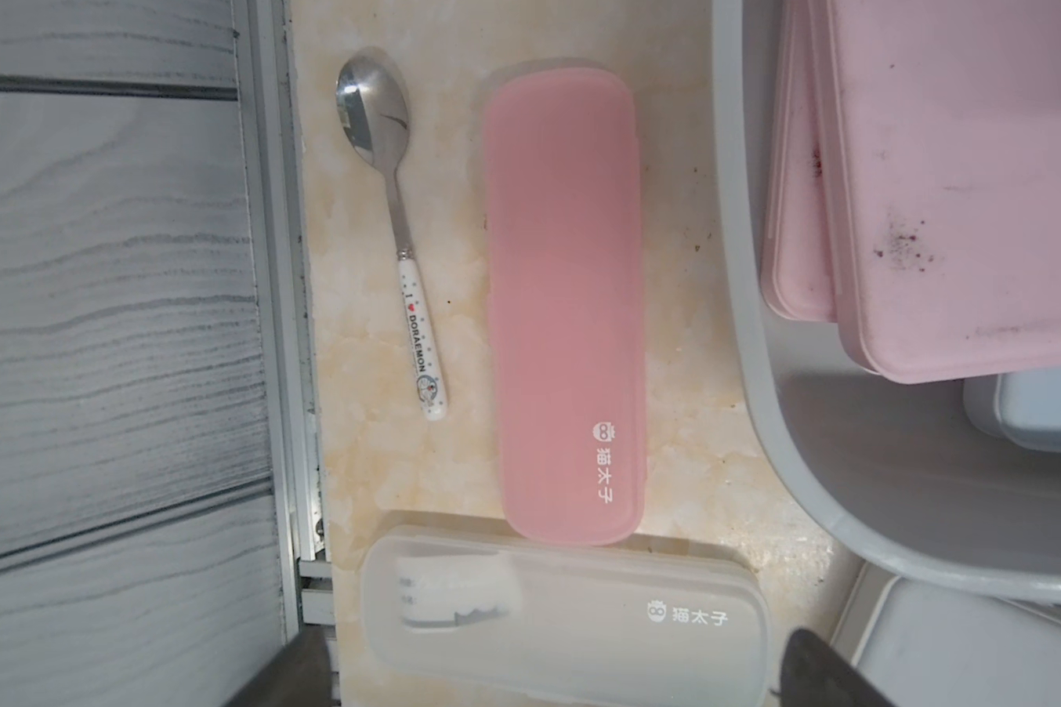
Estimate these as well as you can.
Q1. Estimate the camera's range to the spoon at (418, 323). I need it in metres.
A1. The camera is 0.278 m from the spoon at (418, 323).

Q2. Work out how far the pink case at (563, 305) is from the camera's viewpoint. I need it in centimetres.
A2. Close to 25.3 cm.

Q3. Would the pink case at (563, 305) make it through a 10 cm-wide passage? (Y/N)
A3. Y

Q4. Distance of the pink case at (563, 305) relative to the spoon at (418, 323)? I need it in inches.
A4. Looks like 3.1 in.

